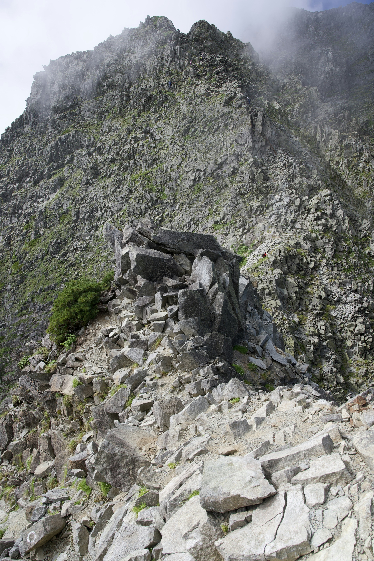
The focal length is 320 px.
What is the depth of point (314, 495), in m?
3.617
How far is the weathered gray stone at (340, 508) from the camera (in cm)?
338.1
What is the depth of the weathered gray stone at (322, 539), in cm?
315.0
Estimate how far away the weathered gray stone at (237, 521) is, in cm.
367.0
